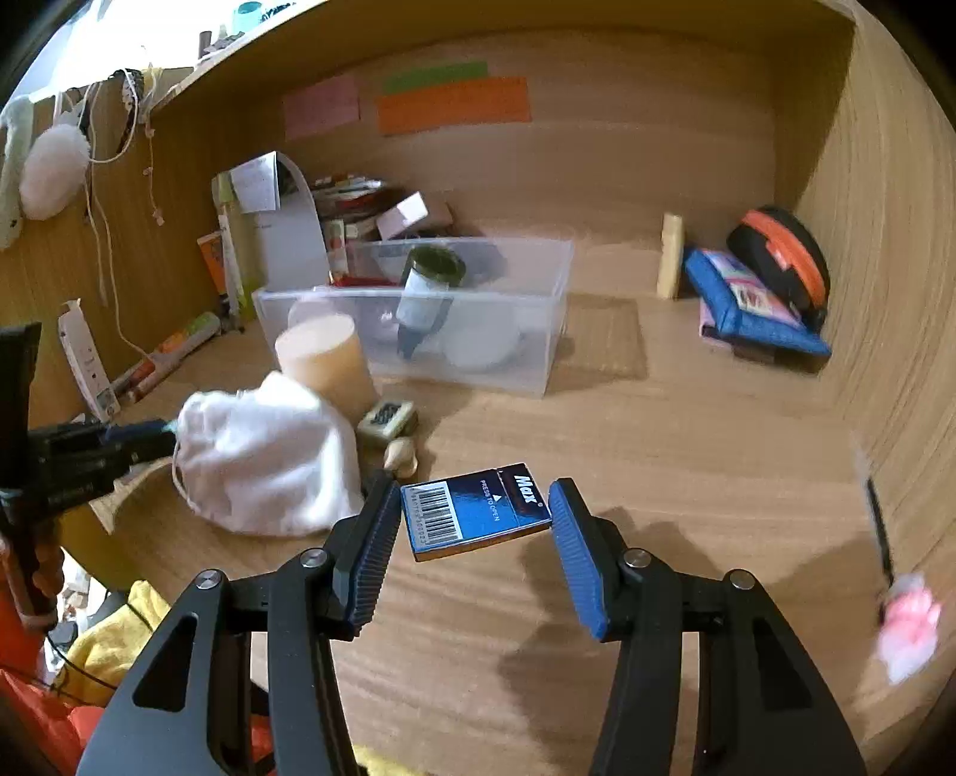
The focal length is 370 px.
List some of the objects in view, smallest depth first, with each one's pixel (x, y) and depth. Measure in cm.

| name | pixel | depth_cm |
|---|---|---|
| white cloth bag | [275, 458] | 16.2 |
| small beige wooden object | [400, 457] | 19.3 |
| small beige wooden object | [325, 354] | 19.7 |
| bottle with dark cap | [430, 270] | 22.5 |
| clear plastic bin | [501, 329] | 22.8 |
| blue plastic packet | [741, 307] | 23.5 |
| small beige wooden object | [673, 234] | 33.2 |
| white narrow box | [419, 211] | 39.1 |

